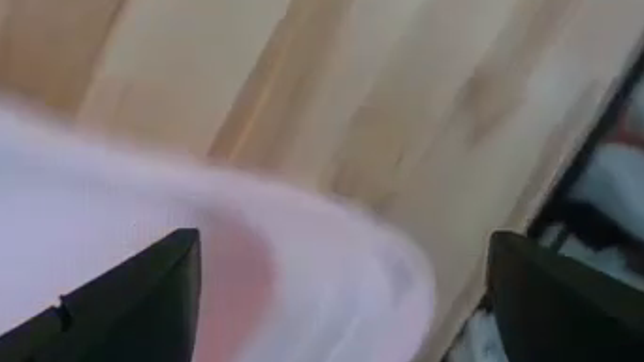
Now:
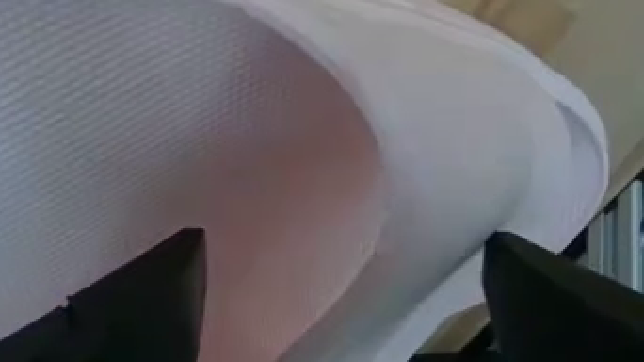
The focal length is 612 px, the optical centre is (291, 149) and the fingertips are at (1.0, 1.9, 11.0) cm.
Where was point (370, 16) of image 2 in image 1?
[274, 195]
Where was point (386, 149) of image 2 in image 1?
[280, 275]
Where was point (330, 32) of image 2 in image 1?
[253, 207]
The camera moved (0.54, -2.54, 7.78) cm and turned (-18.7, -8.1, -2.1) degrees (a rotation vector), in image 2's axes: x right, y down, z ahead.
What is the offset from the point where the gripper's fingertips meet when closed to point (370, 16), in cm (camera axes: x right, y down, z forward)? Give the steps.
In image 1: (274, 195)
Lens distortion: small, but the parallax is too slight for a reliable depth
Depth ≈ 9.9 cm
Right of the camera = (x − centre x) × depth / focal length = (370 − 291) × 9.9 / 612 = 1.3 cm
Down from the camera = (y − centre y) × depth / focal length = (16 − 149) × 9.9 / 612 = -2.2 cm
Offset = (right, down, depth) − fingertips = (1.3, -2.2, 9.9) − (1.0, 1.9, 11.0) = (0.3, -4.1, -1.1) cm
Would closing now pinch that exact spot? no
